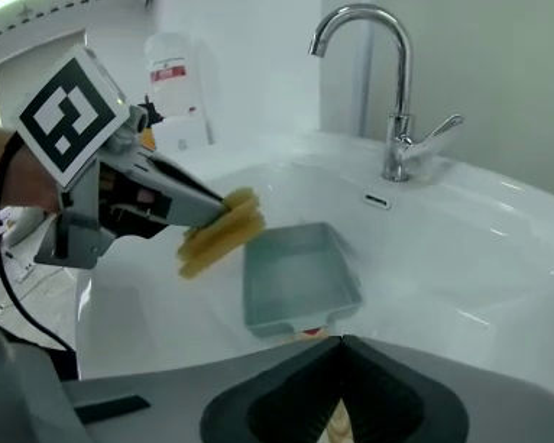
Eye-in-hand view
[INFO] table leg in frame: 0
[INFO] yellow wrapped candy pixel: no yellow wrapped candy visible
[INFO] depth to the grey rectangular pan (centimeters): 36
